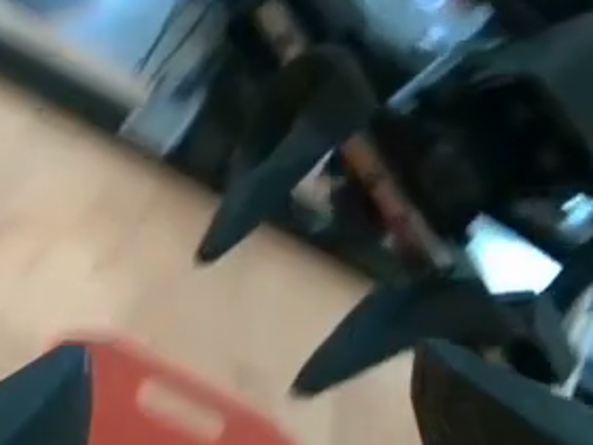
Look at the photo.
I'm trying to figure out if the spot at (x=524, y=130) or the spot at (x=579, y=299) is closer to the camera. Which?
spot at (x=524, y=130)

Is the spot at (x=240, y=248) more than 10 inches from where the picture was taken? Yes or no?
Yes.

I'd like the distance from the camera to the spot at (x=581, y=104). Answer in inches. Leave out the unit.
8.9

How far is the spot at (x=126, y=183) from where the picture was taken? Answer in inches. Leave out the unit.
23.5

When you look at this photo, can you tell me which of the two, the spot at (x=339, y=225) or the spot at (x=327, y=45), is positioned farther away from the camera that took it?
spot at (x=339, y=225)

